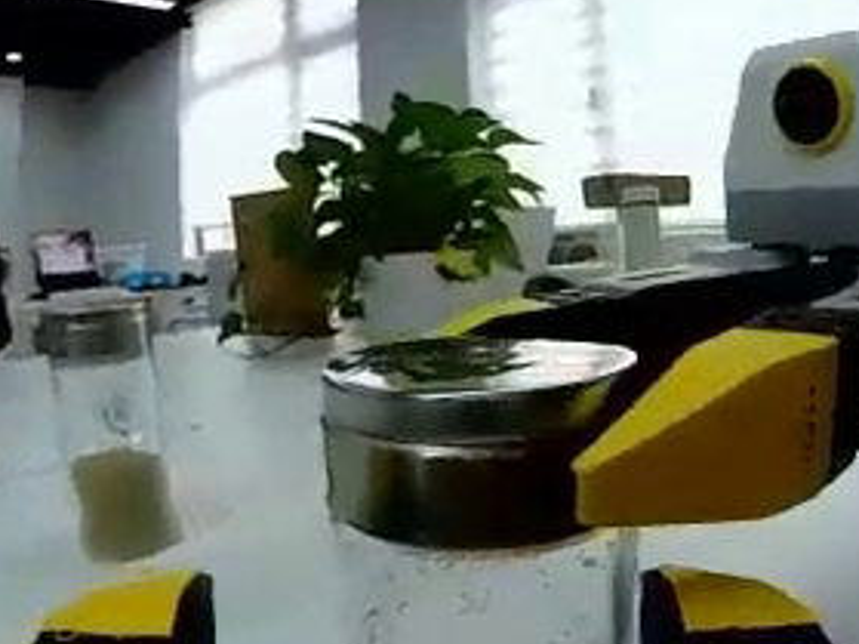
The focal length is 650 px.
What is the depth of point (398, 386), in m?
0.089
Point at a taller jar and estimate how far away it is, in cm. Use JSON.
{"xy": [484, 599], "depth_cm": 8.5}
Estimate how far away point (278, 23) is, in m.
3.483
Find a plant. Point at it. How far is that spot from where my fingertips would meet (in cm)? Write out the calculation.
Where the fingertips would meet: at (420, 542), depth ≈ 12.4 cm
Plant: at (423, 183), depth ≈ 88.6 cm
Ahead = object depth − fingertip depth = 88.6 − 12.4 = 76.2 cm
Right of the fingertips ≈ -1.1 cm
Down from the fingertips ≈ -20.1 cm
Total distance = √(ahead² + right² + down²) = √(76.2² + (-1.1)² + (-20.1)²) = 78.8 cm
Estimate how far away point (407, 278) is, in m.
0.893
